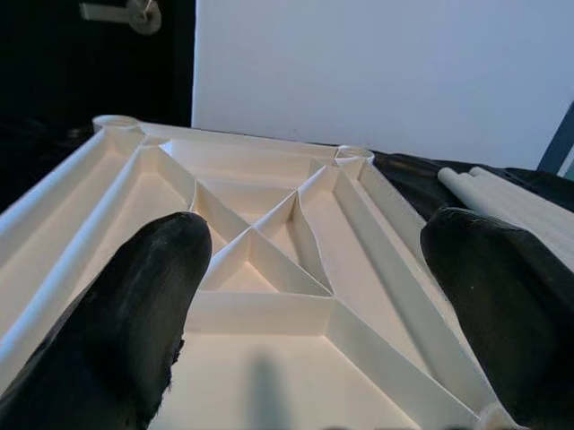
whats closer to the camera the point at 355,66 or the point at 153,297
The point at 153,297
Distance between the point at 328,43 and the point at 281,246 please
18.0 in
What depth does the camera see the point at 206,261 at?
3.8 in
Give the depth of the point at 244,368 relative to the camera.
7.3 in
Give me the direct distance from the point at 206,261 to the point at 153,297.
1.2 in
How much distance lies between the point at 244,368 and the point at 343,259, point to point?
5.9 in
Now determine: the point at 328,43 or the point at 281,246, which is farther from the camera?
The point at 328,43
